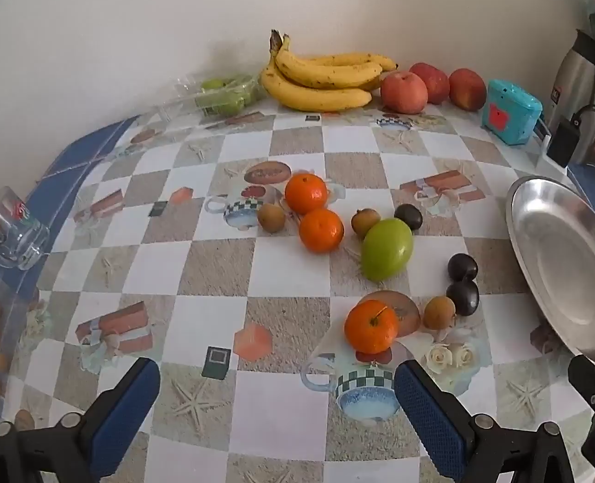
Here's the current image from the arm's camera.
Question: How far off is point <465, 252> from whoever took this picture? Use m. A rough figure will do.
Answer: 0.23 metres.

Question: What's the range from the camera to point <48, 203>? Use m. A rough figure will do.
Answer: 0.38 metres.

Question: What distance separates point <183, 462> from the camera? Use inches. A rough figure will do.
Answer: 6 inches.

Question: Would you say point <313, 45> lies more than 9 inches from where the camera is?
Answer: Yes.

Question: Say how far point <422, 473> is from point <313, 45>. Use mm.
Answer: 591 millimetres.

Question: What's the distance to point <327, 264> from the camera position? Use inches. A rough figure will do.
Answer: 9 inches.

